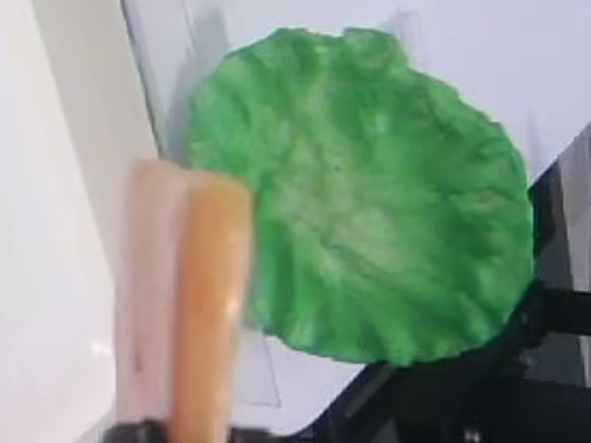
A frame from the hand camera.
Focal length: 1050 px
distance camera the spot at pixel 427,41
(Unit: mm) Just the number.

491

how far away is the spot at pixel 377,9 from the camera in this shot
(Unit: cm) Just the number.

45

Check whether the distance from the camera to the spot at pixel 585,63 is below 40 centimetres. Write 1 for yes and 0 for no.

0

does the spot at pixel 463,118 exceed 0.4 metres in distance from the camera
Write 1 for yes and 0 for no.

0

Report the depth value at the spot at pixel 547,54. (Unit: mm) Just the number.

617

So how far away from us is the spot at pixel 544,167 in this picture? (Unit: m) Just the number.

0.63

